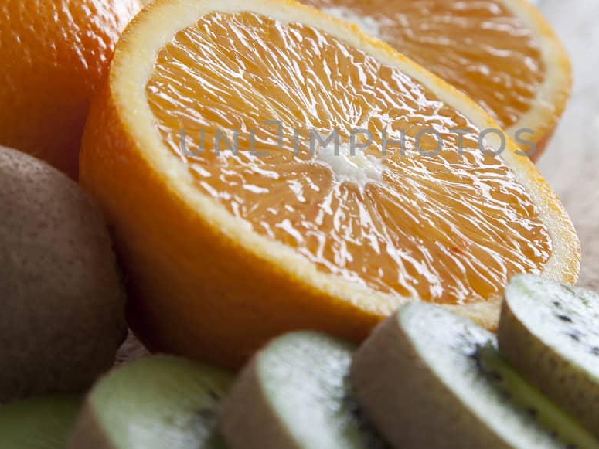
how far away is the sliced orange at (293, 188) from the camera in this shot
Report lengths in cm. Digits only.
29.8
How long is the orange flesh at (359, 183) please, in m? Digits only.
0.064
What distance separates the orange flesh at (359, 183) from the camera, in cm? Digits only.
30.4
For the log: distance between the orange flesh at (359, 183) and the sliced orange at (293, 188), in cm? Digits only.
1.1
